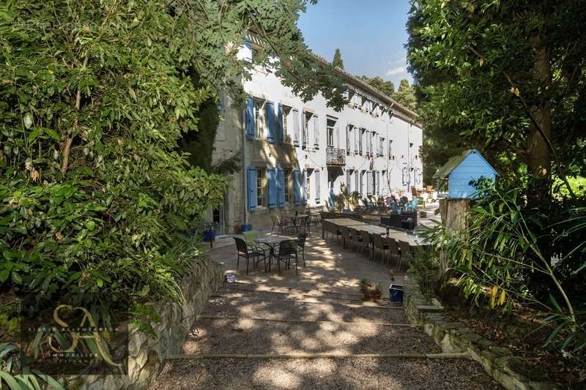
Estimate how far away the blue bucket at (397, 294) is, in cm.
616.4
